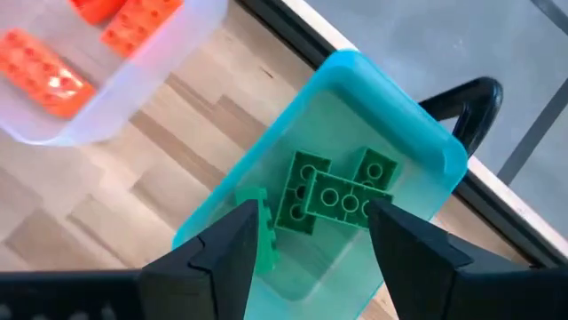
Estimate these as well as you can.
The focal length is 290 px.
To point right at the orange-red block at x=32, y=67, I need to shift 20.2cm left and 4.6cm up.
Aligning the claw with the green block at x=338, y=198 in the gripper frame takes 2.6cm right and 4.7cm down.
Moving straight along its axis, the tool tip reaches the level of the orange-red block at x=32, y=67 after 12.5cm.
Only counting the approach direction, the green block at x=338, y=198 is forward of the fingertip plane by 9.7cm.
